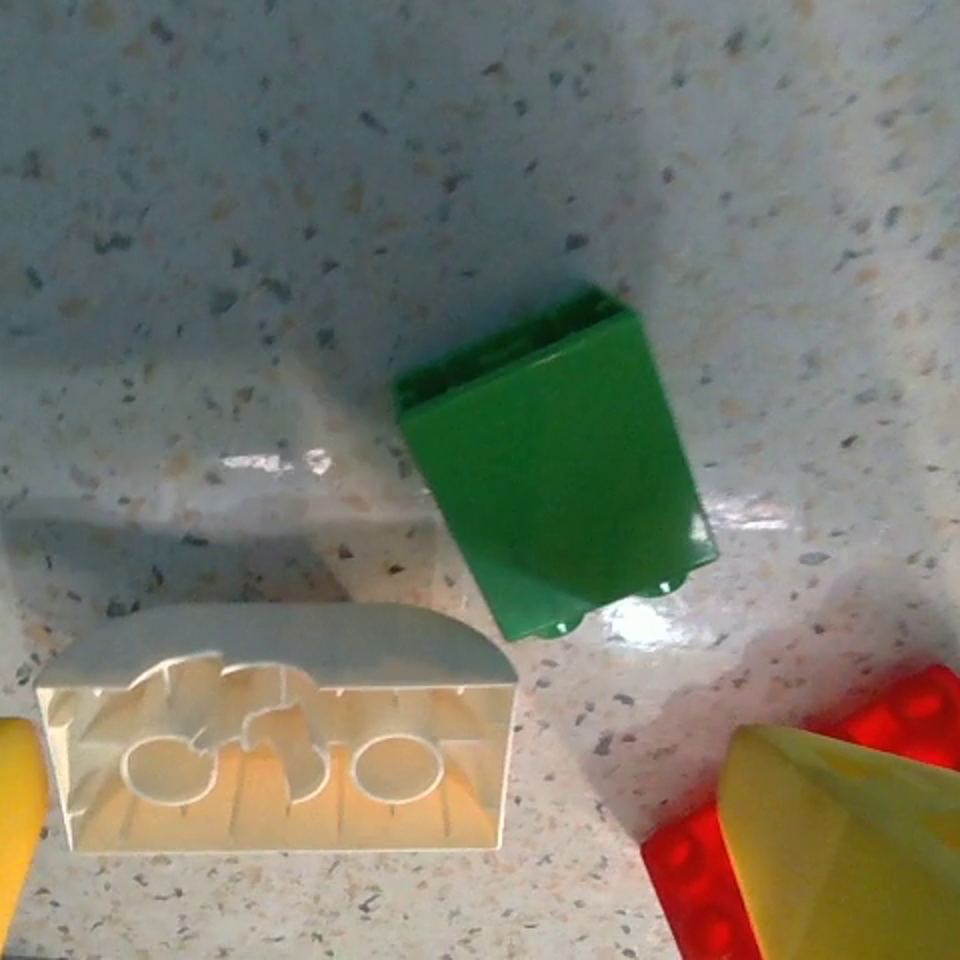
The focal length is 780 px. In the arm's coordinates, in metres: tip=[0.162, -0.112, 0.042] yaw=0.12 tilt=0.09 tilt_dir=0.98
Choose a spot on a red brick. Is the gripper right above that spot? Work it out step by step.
Red brick: pixel (697, 869)
Where the gripper would land: (373, 686)
Offset right in the picture ~ 0.056 m
Offset up in the picture ~ -0.046 m
Picture right, in the arm's axes = (cos(yaw), sin(yaw)) = (cos(0.12), sin(0.12)) = (0.993, 0.120)
Picture up, in the arm's axes = (-sin(yaw), cos(yaw)) = (-0.120, 0.993)
Move = offset right * picture right + offset up * picture up = 0.056 * (0.993, 0.120) + (-0.046) * (-0.120, 0.993) = (0.061, -0.039) m
Goal = tip + move = (0.162, -0.112) + (0.061, -0.039) = (0.223, -0.151) m
Length of the move = sqrt(0.061**2 + (-0.039)**2) = 0.072 m
Lined up (within 0.02 m)? 0.072 >= 0.02, so no
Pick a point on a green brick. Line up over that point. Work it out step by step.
Green brick: pixel (559, 491)
Where the gripper would land: (373, 686)
Offset right in the picture ~ 0.023 m
Offset up in the picture ~ 0.027 m
Picture right, in the arm's axes = (cos(yaw), sin(yaw)) = (cos(0.12), sin(0.12)) = (0.993, 0.120)
Picture up, in the arm's axes = (-sin(yaw), cos(yaw)) = (-0.120, 0.993)
Move = offset right * picture right + offset up * picture up = 0.023 * (0.993, 0.120) + 0.027 * (-0.120, 0.993) = (0.020, 0.030) m
Goal = tip + move = (0.162, -0.112) + (0.020, 0.030) = (0.182, -0.082) m
Length of the move = sqrt(0.020**2 + 0.030**2) = 0.036 m
Lined up before the move (within 0.02 m)? 0.036 >= 0.02, so no
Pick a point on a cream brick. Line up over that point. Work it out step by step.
Cream brick: pixel (281, 731)
Where the gripper would land: (373, 686)
Offset right in the picture ~ -0.014 m
Offset up in the picture ~ -0.012 m
Picture right, in the arm's axes = (cos(yaw), sin(yaw)) = (cos(0.12), sin(0.12)) = (0.993, 0.120)
Picture up, in the arm's axes = (-sin(yaw), cos(yaw)) = (-0.120, 0.993)
Move = offset right * picture right + offset up * picture up = -0.014 * (0.993, 0.120) + (-0.012) * (-0.120, 0.993) = (-0.012, -0.014) m
Goal = tip + move = (0.162, -0.112) + (-0.012, -0.014) = (0.150, -0.126) m
Length of the move = sqrt((-0.012)**2 + (-0.014)**2) = 0.018 m
Lined up before the move (within 0.02 m)? 0.018 < 0.02, so yes
